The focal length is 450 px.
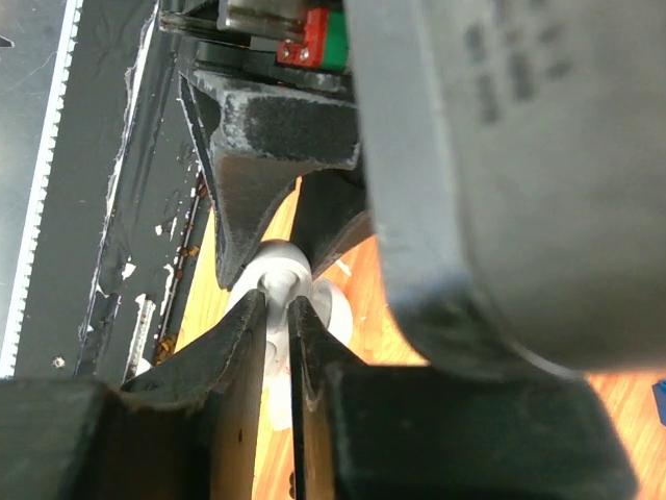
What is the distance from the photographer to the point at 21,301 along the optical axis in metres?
0.357

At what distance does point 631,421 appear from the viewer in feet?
1.350

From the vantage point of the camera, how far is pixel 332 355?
3.58 inches

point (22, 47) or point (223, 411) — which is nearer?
point (223, 411)

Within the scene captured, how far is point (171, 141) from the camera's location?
13.40 inches

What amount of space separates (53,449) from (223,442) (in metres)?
0.044

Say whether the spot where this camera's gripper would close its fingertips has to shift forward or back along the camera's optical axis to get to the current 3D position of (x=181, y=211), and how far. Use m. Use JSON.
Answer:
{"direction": "forward", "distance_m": 0.205}

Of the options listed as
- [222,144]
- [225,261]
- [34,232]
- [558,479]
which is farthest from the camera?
[34,232]

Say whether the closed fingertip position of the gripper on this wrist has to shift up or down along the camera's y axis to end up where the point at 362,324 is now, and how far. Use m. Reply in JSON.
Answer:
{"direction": "down", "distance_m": 0.045}

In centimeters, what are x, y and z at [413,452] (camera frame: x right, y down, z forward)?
(0.5, 1.4, 3.1)

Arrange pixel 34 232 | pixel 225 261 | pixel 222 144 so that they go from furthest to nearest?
pixel 34 232 → pixel 225 261 → pixel 222 144

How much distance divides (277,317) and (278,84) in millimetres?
95

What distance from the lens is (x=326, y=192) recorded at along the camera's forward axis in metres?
0.148

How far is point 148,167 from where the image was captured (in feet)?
1.124

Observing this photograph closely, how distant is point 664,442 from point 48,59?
0.605 meters

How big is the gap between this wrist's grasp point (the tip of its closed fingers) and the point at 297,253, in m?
0.017

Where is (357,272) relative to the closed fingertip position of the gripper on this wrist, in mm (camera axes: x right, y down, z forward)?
(38, 1, 222)

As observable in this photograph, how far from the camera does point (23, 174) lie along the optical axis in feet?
1.103

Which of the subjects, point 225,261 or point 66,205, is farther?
point 66,205

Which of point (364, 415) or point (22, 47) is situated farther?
point (22, 47)

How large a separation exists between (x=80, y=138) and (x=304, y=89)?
0.334 metres

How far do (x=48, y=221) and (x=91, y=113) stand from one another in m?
0.096

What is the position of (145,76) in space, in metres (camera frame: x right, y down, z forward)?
(-0.143, -0.132, 0.327)

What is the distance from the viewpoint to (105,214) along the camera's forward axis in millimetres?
346

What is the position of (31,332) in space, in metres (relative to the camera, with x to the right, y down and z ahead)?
(-0.260, 0.071, 0.362)

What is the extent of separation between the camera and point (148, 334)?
1.223 feet
